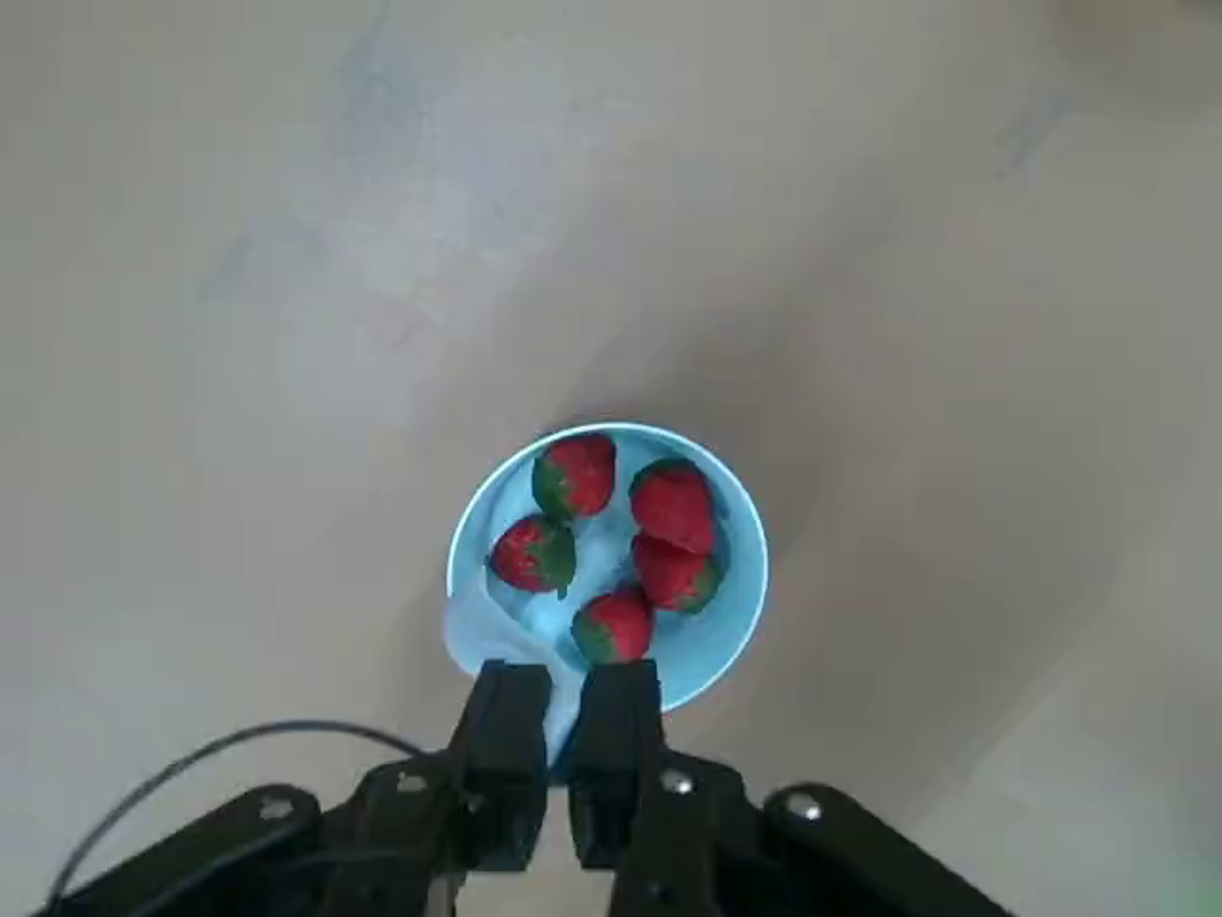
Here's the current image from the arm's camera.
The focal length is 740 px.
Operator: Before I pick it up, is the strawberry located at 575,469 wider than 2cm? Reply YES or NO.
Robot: YES
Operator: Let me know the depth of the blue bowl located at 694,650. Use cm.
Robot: 30cm
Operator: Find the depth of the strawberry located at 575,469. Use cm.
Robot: 28cm
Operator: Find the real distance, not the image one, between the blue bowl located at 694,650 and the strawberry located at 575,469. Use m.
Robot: 0.09m
